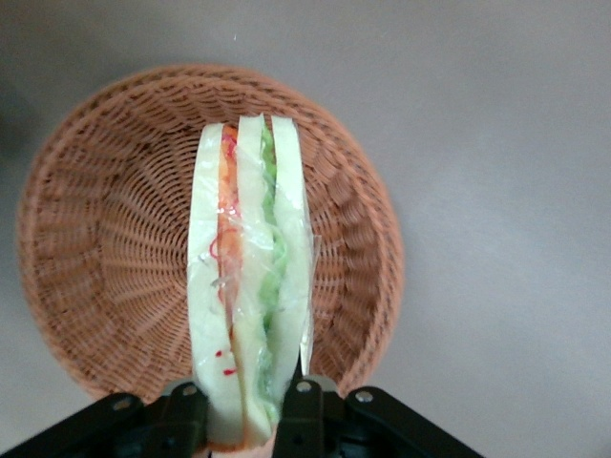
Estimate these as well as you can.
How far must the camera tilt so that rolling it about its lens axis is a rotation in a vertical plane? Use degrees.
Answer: 79
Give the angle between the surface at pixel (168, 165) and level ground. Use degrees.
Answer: 3
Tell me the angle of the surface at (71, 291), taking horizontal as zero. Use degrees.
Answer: 60
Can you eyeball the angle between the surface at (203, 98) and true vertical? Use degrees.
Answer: 29
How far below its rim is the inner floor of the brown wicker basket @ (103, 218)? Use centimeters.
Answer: 4
